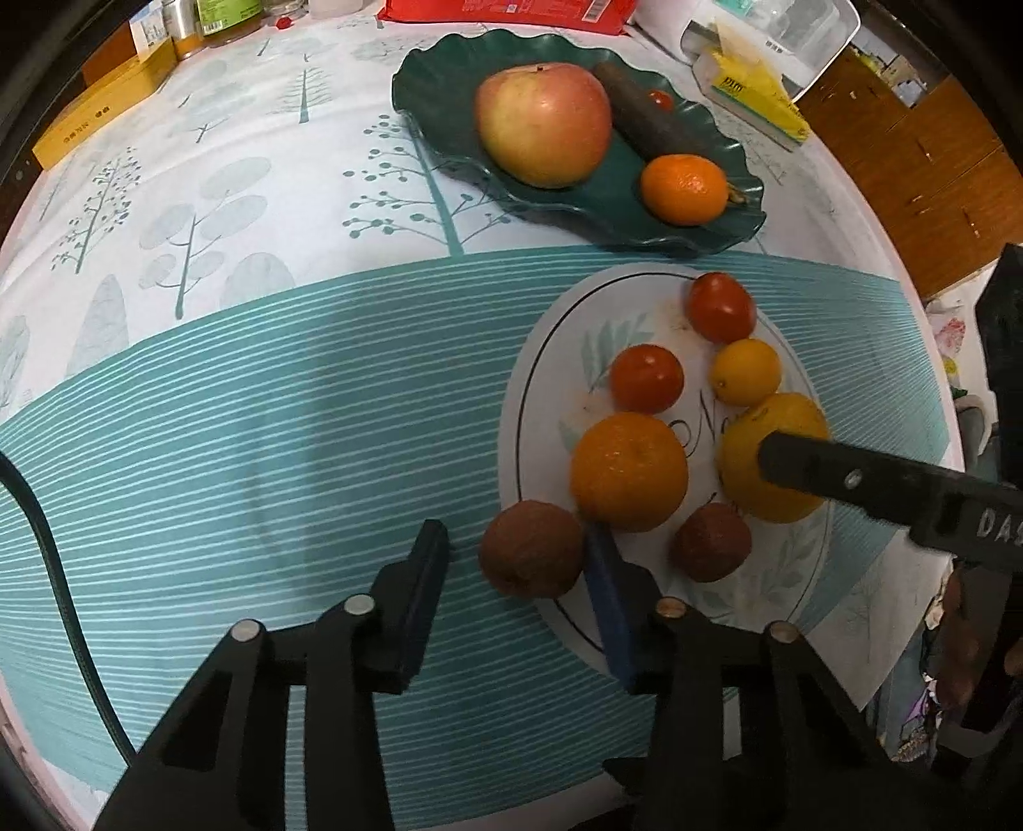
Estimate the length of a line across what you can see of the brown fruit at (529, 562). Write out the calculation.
True span ≈ 2.9 cm
Edges: (522, 598), (541, 501)
Span in pixels = √((541 - 522)² + (598 - 501)²) = 99 px
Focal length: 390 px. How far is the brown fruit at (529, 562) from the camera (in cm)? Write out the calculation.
Depth = focal length × true span / span in pixels = 390 × 2.9 / 99 = 11.4 cm
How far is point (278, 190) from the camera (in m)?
0.14
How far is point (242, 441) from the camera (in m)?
0.12
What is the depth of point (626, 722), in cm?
12.5
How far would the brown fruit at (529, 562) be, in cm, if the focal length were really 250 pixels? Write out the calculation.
Depth = focal length × true span / span in pixels = 250 × 2.9 / 99 = 7.3 cm
